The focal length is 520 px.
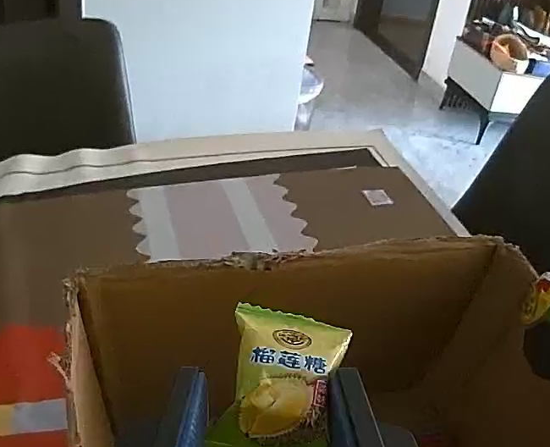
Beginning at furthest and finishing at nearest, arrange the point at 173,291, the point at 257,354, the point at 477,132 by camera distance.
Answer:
1. the point at 477,132
2. the point at 173,291
3. the point at 257,354

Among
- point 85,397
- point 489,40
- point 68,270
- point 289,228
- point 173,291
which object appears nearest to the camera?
point 85,397

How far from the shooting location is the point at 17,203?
19.13 inches

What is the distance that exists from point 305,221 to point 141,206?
163 millimetres

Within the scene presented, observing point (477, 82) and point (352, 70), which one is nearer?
point (477, 82)

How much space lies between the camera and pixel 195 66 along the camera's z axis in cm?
134.9

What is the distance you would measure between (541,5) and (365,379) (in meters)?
2.725

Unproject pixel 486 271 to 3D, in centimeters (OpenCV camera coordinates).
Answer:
(12.5, 2.7, 29.0)

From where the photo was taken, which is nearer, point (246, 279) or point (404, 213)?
point (246, 279)

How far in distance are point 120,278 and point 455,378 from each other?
0.768 feet

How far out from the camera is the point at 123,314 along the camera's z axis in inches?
9.38

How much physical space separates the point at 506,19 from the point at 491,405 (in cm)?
245.2

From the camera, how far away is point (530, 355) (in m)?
0.142

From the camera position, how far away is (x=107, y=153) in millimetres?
573

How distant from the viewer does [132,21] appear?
121.0 cm

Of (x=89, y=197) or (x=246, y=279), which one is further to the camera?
(x=89, y=197)

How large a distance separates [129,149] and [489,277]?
43.2 cm

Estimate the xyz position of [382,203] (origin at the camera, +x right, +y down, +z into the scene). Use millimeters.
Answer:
(117, -22, 560)

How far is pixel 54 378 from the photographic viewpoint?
1.120ft

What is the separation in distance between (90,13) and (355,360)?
3.801ft

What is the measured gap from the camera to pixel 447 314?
0.308 meters

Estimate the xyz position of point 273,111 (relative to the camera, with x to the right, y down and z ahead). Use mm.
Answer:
(-3, -332, 1519)

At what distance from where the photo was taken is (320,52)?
3.050m
